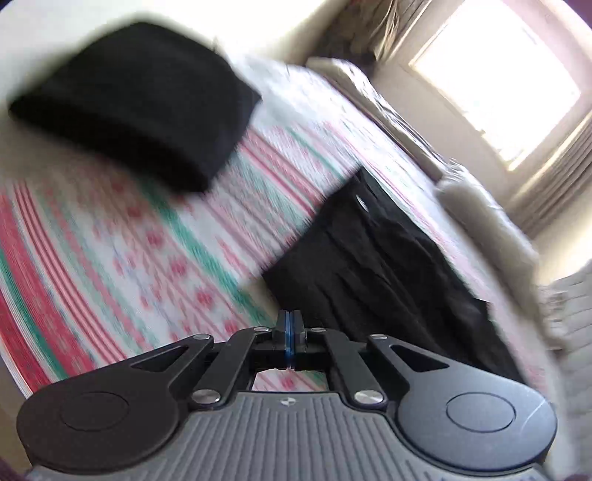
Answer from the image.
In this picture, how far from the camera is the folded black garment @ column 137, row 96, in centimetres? Around 17.9 cm
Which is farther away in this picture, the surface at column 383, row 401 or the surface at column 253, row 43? The surface at column 253, row 43
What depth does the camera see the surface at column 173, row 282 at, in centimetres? Around 16.3 cm
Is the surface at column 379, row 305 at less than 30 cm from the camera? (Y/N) Y
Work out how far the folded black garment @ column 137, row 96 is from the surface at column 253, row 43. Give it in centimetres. Around 164.4 cm
